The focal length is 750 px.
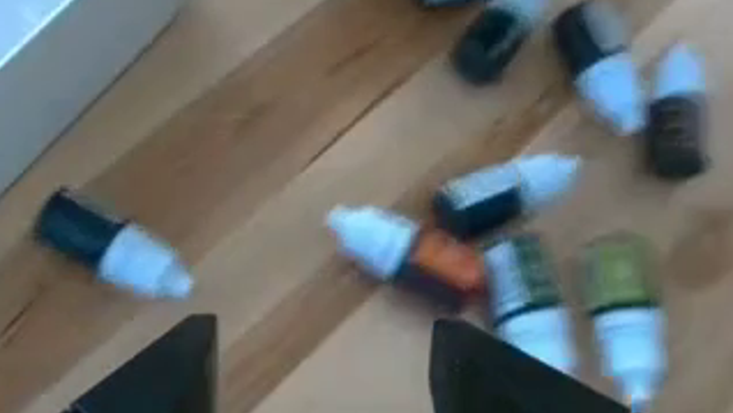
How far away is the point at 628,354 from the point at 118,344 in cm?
14.9

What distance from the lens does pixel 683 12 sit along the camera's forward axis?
307 millimetres

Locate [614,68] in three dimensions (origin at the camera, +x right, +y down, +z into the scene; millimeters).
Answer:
(83, -47, 270)

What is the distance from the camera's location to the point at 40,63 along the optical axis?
19.2cm

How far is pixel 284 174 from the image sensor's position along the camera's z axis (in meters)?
0.25

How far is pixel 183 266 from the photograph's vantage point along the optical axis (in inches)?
8.88

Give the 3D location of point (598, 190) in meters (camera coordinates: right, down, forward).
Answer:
(0.077, -0.005, 0.266)

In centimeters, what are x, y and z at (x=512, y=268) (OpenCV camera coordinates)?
(4.2, 1.9, 22.9)

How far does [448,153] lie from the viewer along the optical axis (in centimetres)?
26.1

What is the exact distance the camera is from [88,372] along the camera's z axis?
20.7 cm

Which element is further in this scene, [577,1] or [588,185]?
[577,1]

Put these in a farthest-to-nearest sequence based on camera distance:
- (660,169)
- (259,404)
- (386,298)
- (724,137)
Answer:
1. (724,137)
2. (660,169)
3. (386,298)
4. (259,404)

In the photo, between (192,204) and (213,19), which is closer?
(192,204)

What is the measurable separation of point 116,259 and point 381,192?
3.49 inches

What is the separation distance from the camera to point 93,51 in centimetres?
21.6

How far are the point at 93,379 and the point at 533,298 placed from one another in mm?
130

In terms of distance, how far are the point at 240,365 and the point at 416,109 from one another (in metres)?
0.11

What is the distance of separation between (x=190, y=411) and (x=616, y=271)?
183 mm

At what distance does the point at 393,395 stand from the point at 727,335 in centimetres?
11.1

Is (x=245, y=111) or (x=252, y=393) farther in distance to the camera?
(x=245, y=111)

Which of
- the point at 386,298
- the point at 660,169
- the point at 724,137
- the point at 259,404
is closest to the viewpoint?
the point at 259,404

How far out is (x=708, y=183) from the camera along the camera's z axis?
0.28 metres

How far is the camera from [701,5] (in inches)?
12.19
